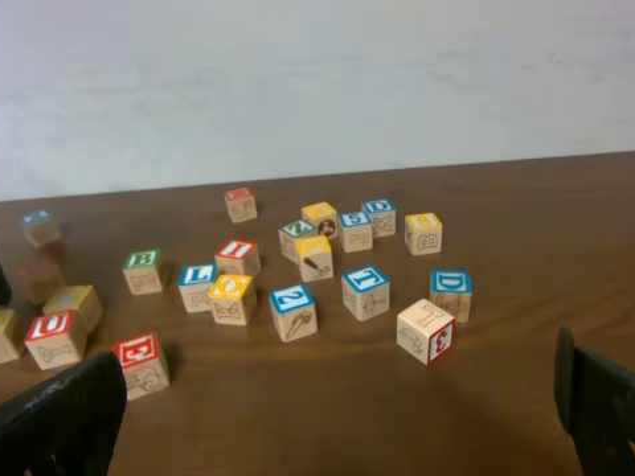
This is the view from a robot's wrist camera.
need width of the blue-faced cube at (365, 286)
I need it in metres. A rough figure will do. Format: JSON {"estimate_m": 0.04}
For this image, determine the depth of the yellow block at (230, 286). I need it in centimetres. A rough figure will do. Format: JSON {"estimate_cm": 35}
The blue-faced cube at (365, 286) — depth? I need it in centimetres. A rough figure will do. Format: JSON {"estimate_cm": 34}
